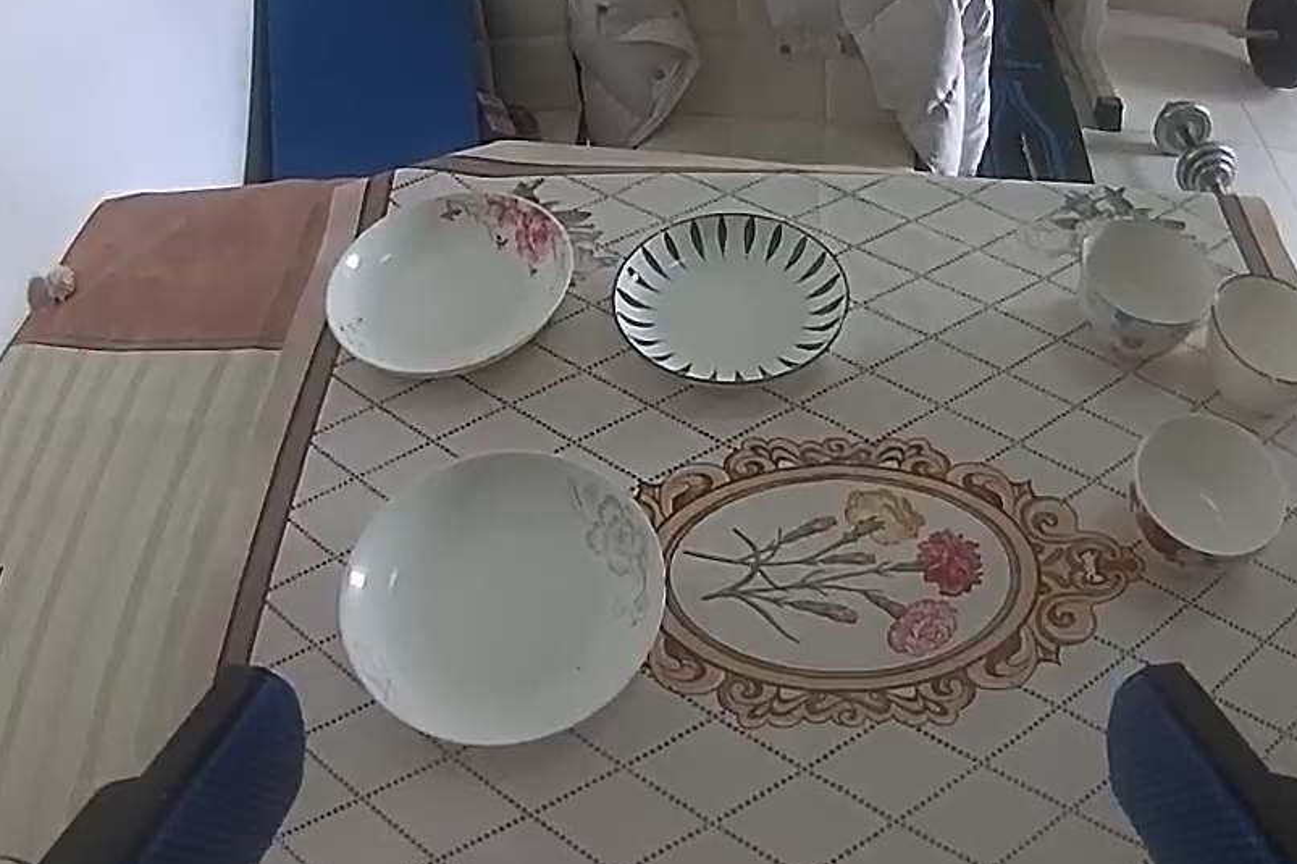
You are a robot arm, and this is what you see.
### With the plain white plate at (503, 593) as the goal, is the required motion of the black-striped plate at (727, 294) to the left or to the right in the image?
left

### Given a 9 cm finger opening, is the black-striped plate at (727, 294) narrow enough? Reply YES or NO.
NO.

### The black-striped plate at (727, 294) won't move. To reach it, does the plain white plate at (503, 593) go up or down in the image?
up

